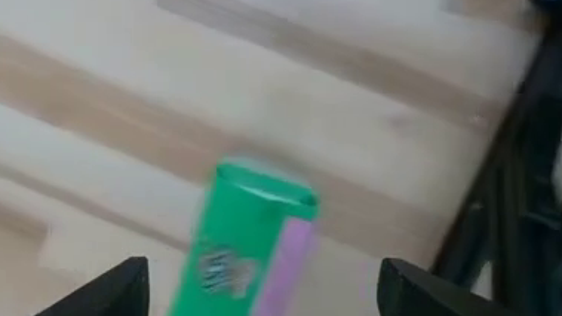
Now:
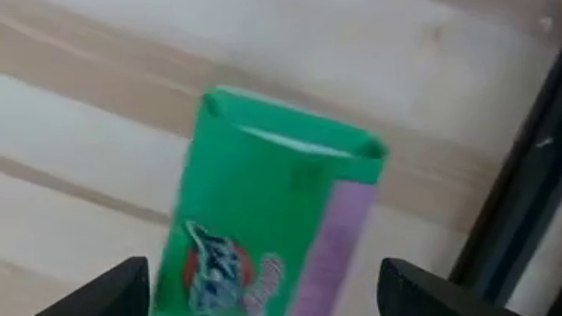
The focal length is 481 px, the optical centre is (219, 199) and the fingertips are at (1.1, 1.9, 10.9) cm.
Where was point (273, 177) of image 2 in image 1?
[249, 214]
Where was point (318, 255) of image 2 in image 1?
[278, 262]
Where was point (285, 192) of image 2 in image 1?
[255, 222]
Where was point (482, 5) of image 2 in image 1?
[431, 104]
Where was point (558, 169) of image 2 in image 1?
[482, 236]
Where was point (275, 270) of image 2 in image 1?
[250, 268]
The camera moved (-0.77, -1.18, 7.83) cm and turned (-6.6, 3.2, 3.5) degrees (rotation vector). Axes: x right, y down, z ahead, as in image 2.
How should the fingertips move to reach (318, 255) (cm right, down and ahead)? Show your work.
In image 1: (278, 262)
Lens distortion: small
Without the rotation = (278, 262) rotated by (6.6, -3.2, -3.5) degrees = (253, 203)
Parallax in x = 253 - 318 = -65 px
Pixels from centre = 253 - 219 = 34 px
Depth = (focal length × move right - pixels from centre × move ahead) / parallax = (481 × (-0.77) - 34 × 7.83) / (-65) = (-370.37 - 266.22) / (-65) = -636.59 / (-65) = 9.8 cm
Right of the camera = (x - centre x) × depth / focal length = (318 - 219) × 9.8 / 481 = 2.0 cm
Down from the camera = (y - centre y) × depth / focal length = (255 - 199) × 9.8 / 481 = 1.1 cm
Offset = (right, down, depth) - fingertips = (2.0, 1.1, 9.8) - (1.1, 1.9, 10.9) = (0.9, -0.8, -1.1) cm
Between the fingers? maybe
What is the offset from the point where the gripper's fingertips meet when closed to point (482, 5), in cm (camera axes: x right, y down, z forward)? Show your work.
In image 1: (431, 104)
Lens distortion: small
Without the rotation = (431, 104) rotated by (6.6, -3.2, -3.5) degrees = (398, 35)
Parallax in x = 398 - 482 = -84 px
Pixels from centre = 398 - 219 = 179 px
Depth = (focal length × move right - pixels from centre × move ahead) / parallax = (481 × (-0.77) - 179 × 7.83) / (-84) = (-370.37 - 1401.57) / (-84) = -1771.94 / (-84) = 21.1 cm
Right of the camera ≈ 11.7 cm
Down from the camera ≈ -8.6 cm
Offset = (right, down, depth) - fingertips = (11.7, -8.6, 21.1) - (1.1, 1.9, 10.9) = (10.6, -10.5, 10.2) cm
Between the fingers? no
